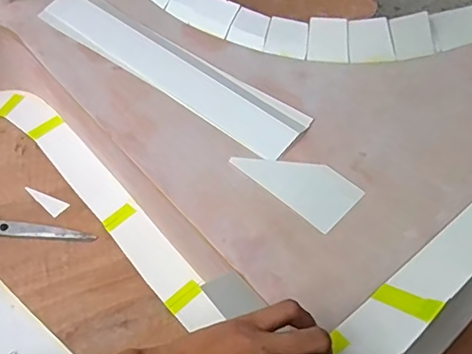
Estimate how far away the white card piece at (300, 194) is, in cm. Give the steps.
Opposite edges: (230, 157), (328, 231)
Physical size ≈ 11.6 cm
Apparent size = √((328 - 230)² + (231 - 157)²) = 123 px
Focal length ≈ 490 px
Distance = focal length · physical size / apparent size = 490 · 11.6 / 123 = 46.2 cm
